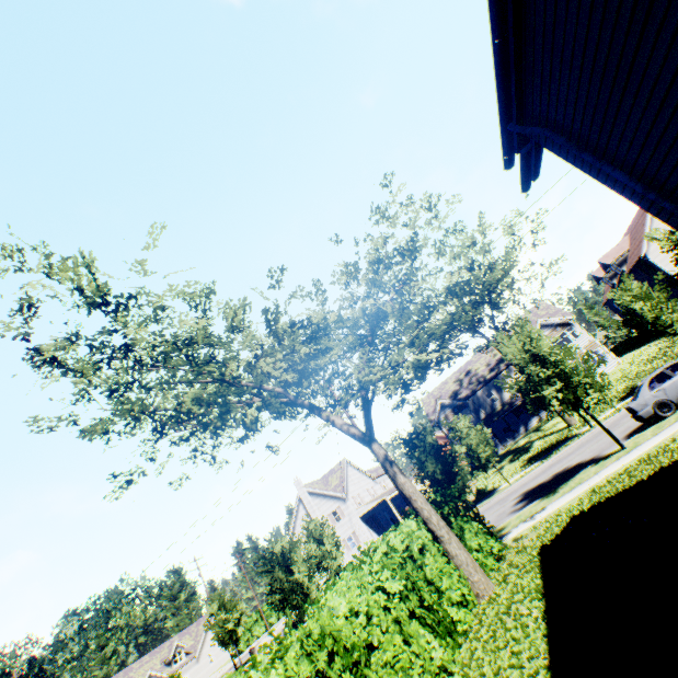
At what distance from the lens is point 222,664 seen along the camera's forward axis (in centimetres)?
5744

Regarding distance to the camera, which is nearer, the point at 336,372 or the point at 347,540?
the point at 336,372

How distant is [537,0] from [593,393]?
15336 mm

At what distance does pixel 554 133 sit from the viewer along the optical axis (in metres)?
6.17

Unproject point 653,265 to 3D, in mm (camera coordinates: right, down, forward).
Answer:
(32048, -7470, 35671)

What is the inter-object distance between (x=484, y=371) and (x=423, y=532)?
39.0 meters

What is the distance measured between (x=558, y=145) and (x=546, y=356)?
11.6 m

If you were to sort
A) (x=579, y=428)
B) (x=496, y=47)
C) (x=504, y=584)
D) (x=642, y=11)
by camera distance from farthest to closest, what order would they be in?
(x=579, y=428) > (x=504, y=584) > (x=496, y=47) > (x=642, y=11)

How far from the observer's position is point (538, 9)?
15.2ft

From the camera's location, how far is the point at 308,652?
533cm

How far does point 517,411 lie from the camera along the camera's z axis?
136 ft

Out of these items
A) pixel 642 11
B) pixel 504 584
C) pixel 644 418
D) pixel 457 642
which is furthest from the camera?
pixel 644 418

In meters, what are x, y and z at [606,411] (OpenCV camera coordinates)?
(20.33, 5.50, 26.61)

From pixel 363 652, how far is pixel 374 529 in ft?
147

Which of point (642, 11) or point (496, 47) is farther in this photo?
point (496, 47)

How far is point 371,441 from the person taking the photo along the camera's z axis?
11.5 meters

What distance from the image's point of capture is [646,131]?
15.6 feet

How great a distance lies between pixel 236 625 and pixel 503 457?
3236 centimetres

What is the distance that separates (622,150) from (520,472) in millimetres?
28082

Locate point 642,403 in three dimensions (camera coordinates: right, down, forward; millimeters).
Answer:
(13348, 2846, 15383)

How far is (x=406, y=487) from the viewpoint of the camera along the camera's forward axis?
1060 centimetres

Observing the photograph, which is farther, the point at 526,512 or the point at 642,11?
the point at 526,512

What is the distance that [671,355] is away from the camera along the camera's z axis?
27229 millimetres
